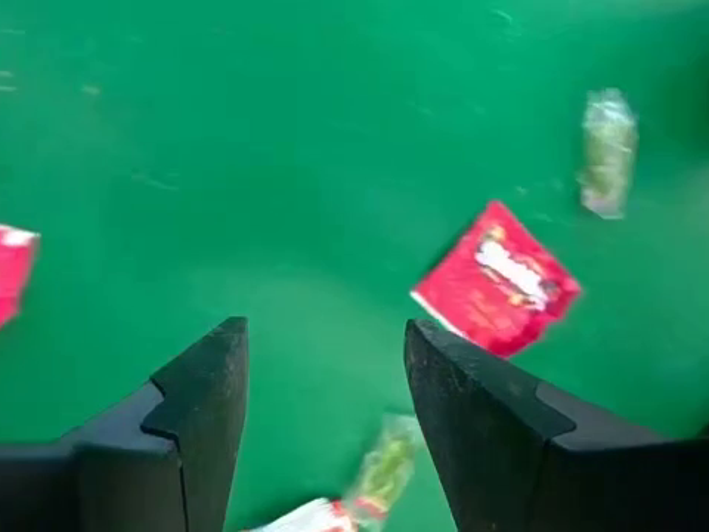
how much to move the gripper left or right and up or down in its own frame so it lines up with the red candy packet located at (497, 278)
108 millimeters right; 52 millimeters down

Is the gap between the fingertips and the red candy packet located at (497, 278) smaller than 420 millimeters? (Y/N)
Y

